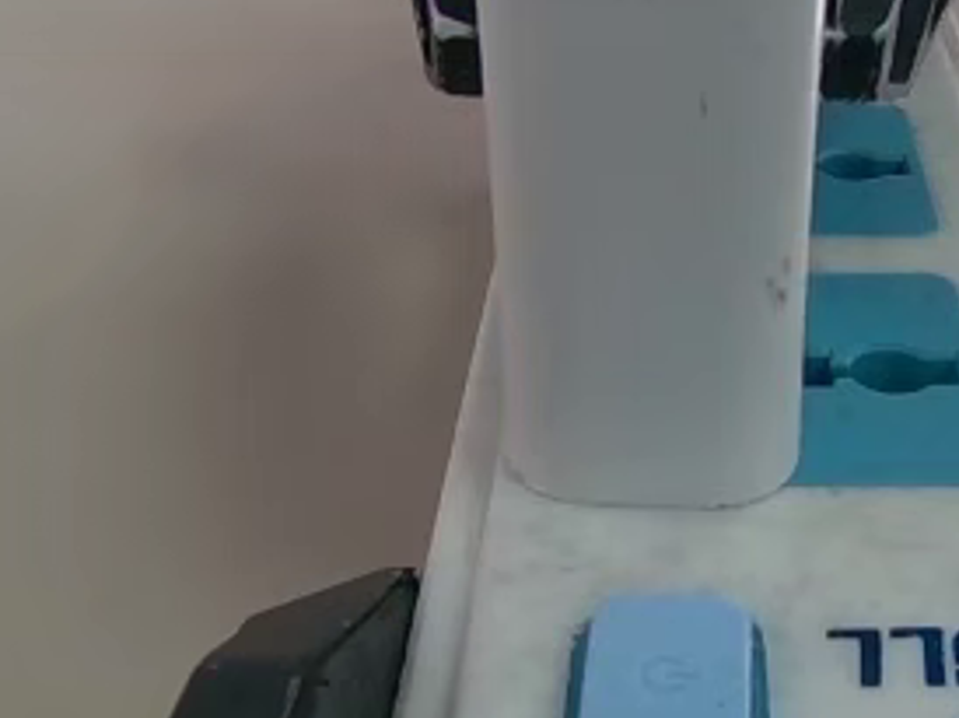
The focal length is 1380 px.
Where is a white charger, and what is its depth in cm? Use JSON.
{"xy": [656, 124], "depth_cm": 8.7}
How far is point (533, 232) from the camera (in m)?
0.094
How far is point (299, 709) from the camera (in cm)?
7.9
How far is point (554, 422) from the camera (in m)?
0.103
